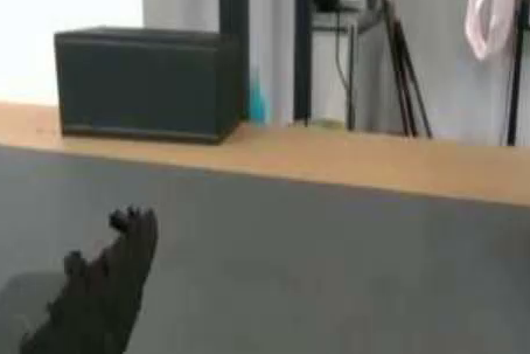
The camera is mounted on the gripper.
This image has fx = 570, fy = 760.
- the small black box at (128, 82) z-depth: 67.3 centimetres
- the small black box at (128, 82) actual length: 22.3 centimetres
